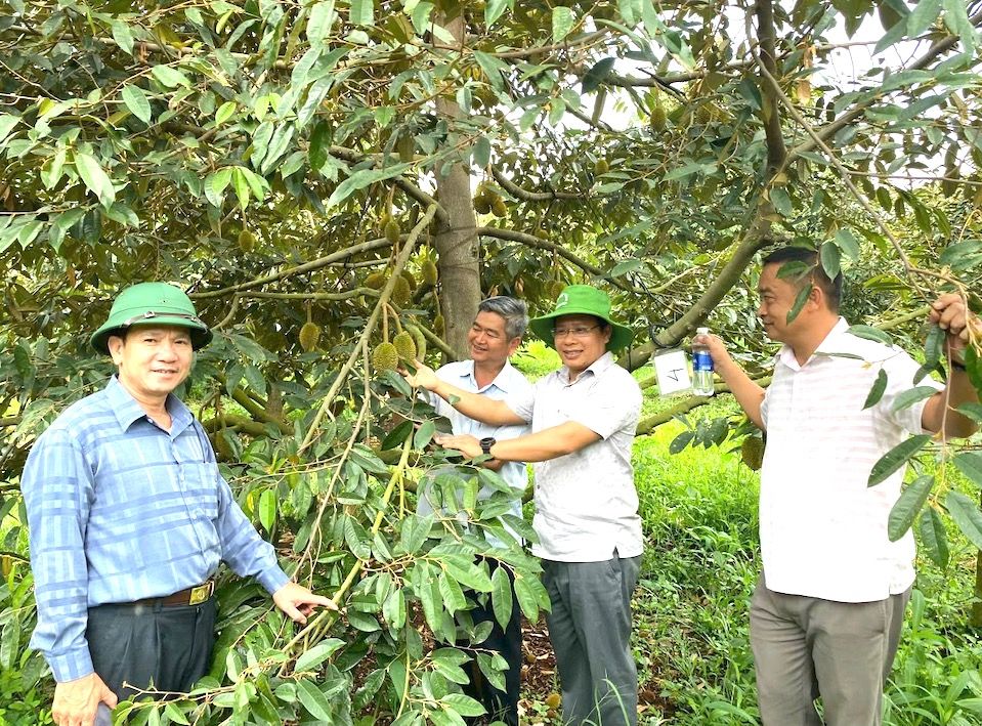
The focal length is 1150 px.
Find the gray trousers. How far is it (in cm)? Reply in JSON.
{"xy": [593, 639], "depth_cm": 340.1}
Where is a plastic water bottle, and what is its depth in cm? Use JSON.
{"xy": [701, 368], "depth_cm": 336.9}
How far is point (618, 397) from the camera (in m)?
3.430
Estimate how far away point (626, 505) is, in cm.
346.4
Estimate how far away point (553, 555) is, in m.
3.450
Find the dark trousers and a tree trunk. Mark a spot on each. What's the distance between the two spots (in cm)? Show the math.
Dark trousers: at (151, 645), depth ≈ 273.8 cm
Tree trunk: at (456, 232), depth ≈ 411.6 cm
Difference in the image plane ≈ 133.4 cm
Depth difference = 411.6 − 273.8 = 137.8 cm
Total distance = √(difference in the image plane² + depth difference²) = √(133.4² + 137.8²) = 191.8 cm
